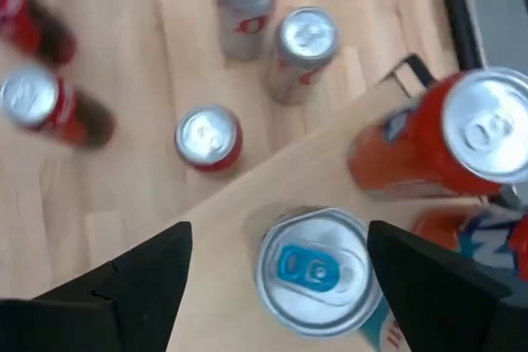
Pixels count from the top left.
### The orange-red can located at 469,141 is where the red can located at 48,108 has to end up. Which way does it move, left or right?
right

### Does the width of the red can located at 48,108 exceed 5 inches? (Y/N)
N

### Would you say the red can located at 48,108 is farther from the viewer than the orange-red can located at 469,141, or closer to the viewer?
farther

